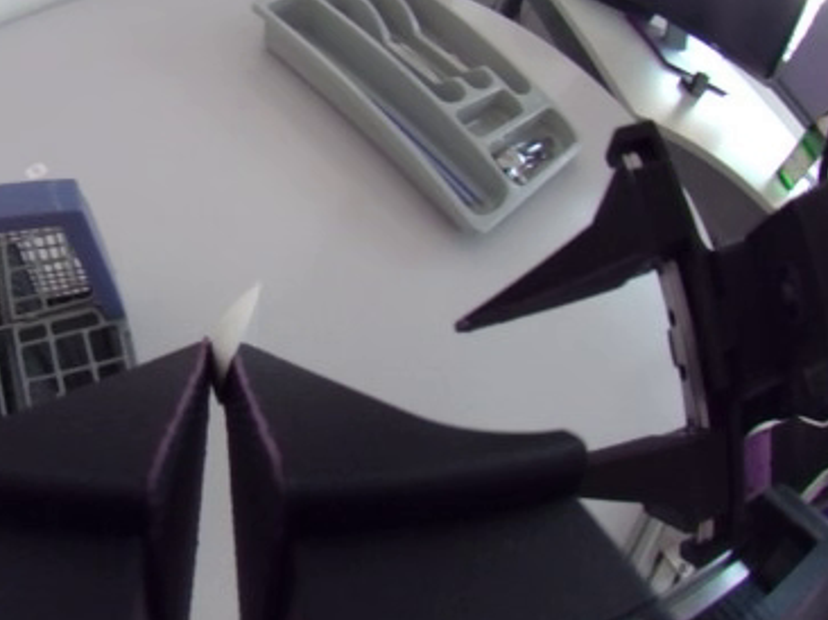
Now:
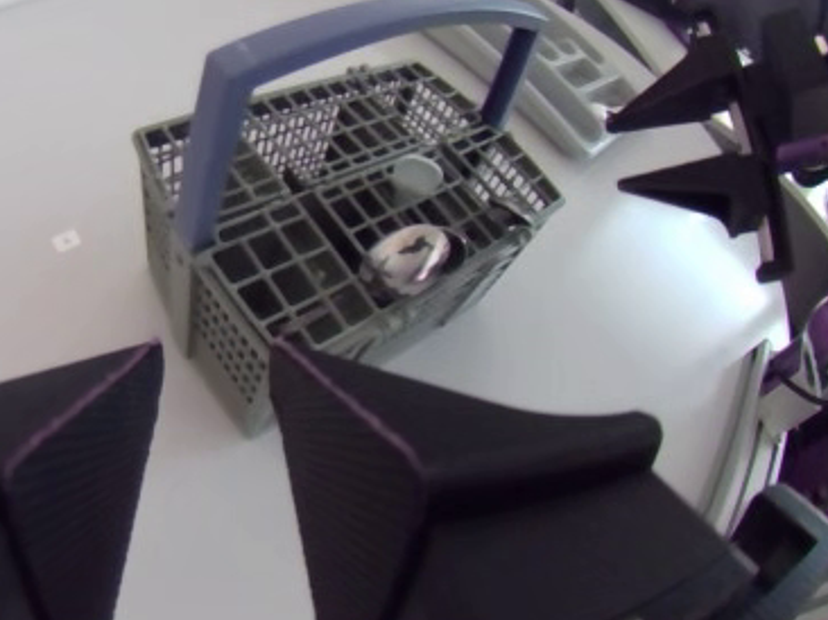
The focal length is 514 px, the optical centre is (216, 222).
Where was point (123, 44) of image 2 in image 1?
out of view
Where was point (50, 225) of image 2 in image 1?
out of view
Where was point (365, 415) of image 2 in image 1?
on the gripper
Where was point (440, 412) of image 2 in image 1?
on the gripper
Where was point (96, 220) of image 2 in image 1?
out of view
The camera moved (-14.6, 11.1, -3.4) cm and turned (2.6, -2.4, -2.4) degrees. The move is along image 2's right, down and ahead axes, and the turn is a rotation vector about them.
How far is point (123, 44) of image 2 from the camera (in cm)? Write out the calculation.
Same point in image 1: out of view, so can't triangulate
Estimated depth ≈ 52.2 cm
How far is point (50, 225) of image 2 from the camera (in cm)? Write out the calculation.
Same point in image 1: out of view, so can't triangulate
Estimated depth ≈ 36.8 cm
